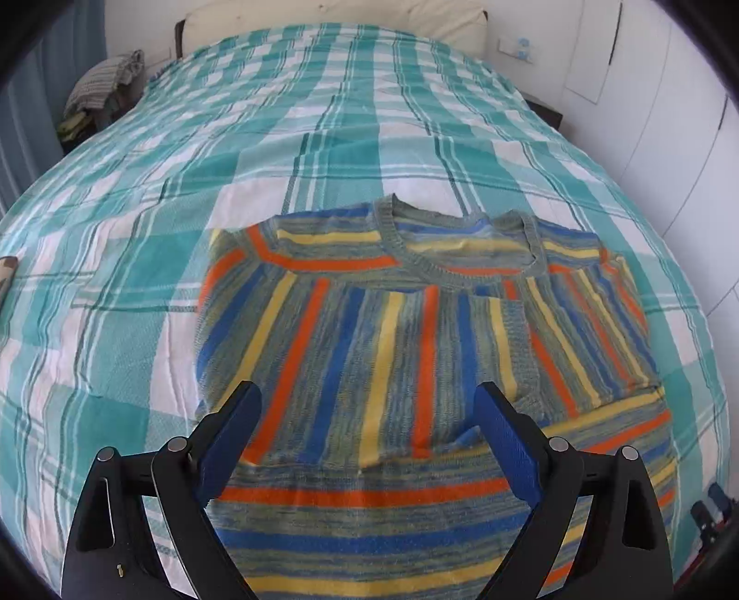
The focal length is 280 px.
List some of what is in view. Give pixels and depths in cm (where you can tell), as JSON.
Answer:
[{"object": "striped sweater", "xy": [416, 332], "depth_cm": 18.0}, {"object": "bed", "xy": [324, 115], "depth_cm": 43.3}, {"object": "headboard", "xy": [333, 19]}]

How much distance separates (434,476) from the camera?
0.429 ft

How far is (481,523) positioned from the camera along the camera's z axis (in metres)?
0.112

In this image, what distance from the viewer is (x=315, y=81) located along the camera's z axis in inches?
26.99

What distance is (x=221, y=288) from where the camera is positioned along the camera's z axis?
169 mm

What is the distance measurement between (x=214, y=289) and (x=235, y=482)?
0.118 metres

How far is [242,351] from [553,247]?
0.954 ft

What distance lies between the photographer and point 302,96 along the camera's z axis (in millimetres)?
563

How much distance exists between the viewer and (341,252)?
8.66 inches

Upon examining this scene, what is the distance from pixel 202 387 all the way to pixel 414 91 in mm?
850

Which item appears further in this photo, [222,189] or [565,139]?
[565,139]

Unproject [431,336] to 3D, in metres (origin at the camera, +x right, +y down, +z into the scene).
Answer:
(0.042, 0.019, 0.180)

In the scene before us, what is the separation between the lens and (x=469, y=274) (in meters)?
0.213

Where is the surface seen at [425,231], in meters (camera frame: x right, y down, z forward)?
(0.052, -0.064, 0.235)

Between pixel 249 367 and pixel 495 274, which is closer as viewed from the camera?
pixel 249 367

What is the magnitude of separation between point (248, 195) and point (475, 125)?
474 mm

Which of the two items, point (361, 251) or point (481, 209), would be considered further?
point (481, 209)

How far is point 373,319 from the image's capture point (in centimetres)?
18.6
